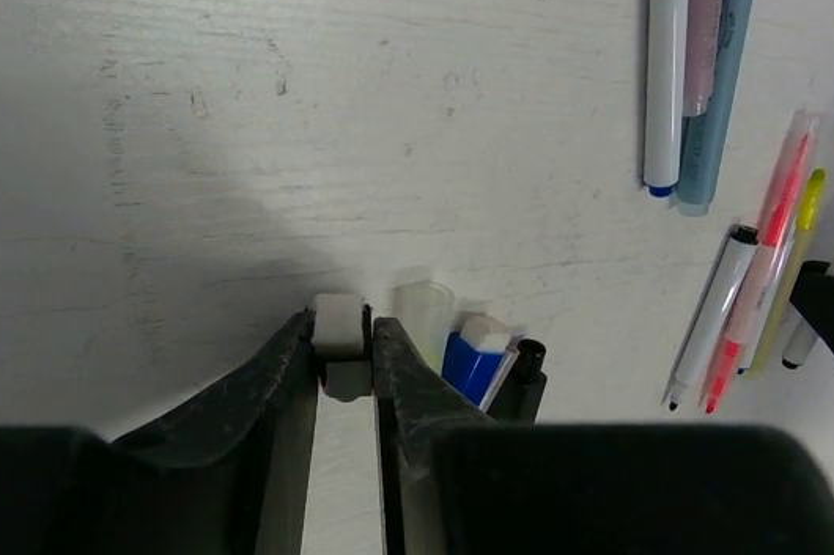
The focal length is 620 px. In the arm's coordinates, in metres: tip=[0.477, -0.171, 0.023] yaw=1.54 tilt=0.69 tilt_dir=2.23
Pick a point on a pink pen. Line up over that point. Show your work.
Pink pen: pixel (797, 148)
Going straight down, the gripper lands at: (332, 318)
Gap right in the image ≈ 0.204 m
Gap up in the image ≈ 0.013 m
Image right, in the arm's axes = (cos(yaw), sin(yaw)) = (cos(1.54), sin(1.54)) = (0.031, 1.000)
Image up, in the arm's axes = (-sin(yaw), cos(yaw)) = (-1.000, 0.031)
Move = gap right * image right + gap up * image up = 0.204 * (0.031, 1.000) + 0.013 * (-1.000, 0.031) = (-0.007, 0.204) m
Target = tip + move = (0.477, -0.171) + (-0.007, 0.204) = (0.470, 0.033) m
Length of the move = sqrt((-0.007)^2 + 0.204^2) = 0.204 m
Lined up to begin with (within 0.02 m)? 0.204 >= 0.02, so no
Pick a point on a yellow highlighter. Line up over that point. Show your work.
Yellow highlighter: pixel (814, 187)
Going straight down, the gripper lands at: (332, 318)
Gap right in the image ≈ 0.221 m
Gap up in the image ≈ -0.005 m (as if seen from straight overhead; perspective puts the point's pixel above the landing spot)
Image right, in the arm's axes = (cos(yaw), sin(yaw)) = (cos(1.54), sin(1.54)) = (0.031, 1.000)
Image up, in the arm's axes = (-sin(yaw), cos(yaw)) = (-1.000, 0.031)
Move = gap right * image right + gap up * image up = 0.221 * (0.031, 1.000) + (-0.005) * (-1.000, 0.031) = (0.012, 0.221) m
Target = tip + move = (0.477, -0.171) + (0.012, 0.221) = (0.489, 0.050) m
Length of the move = sqrt(0.012^2 + 0.221^2) = 0.221 m
Lined up to begin with (within 0.02 m)? 0.221 >= 0.02, so no
